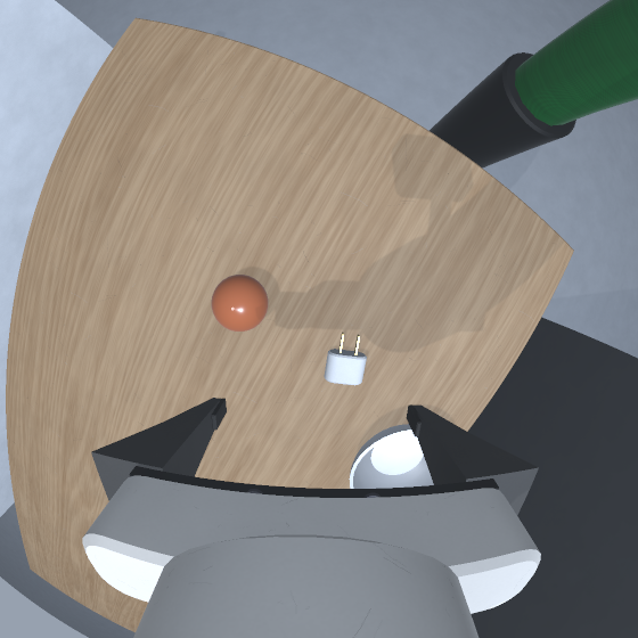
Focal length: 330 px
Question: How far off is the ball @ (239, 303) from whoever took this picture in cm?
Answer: Roughly 21.9 cm.

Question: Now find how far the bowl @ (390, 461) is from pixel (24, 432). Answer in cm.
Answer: Roughly 46.9 cm.

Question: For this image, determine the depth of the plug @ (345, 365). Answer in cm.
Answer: Roughly 25.6 cm.

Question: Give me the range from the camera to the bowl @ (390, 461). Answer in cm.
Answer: Roughly 29.3 cm.

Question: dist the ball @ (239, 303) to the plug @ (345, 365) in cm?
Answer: Roughly 9.6 cm.

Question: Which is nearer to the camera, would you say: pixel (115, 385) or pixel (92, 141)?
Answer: Pixel (92, 141).

